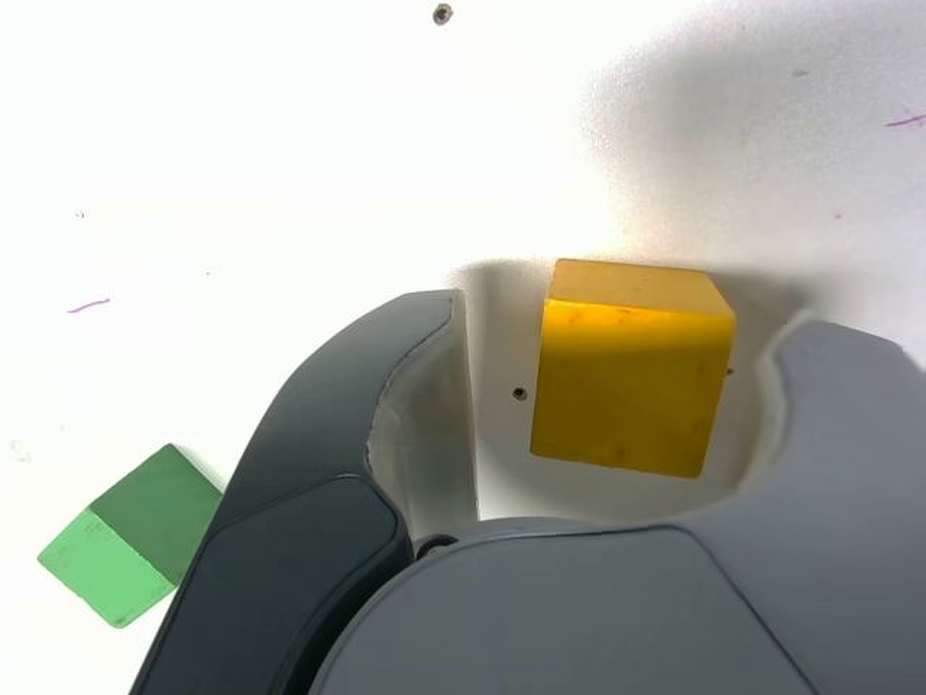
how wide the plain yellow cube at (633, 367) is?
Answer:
My estimate is 42mm.
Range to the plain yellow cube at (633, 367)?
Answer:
129mm or so.
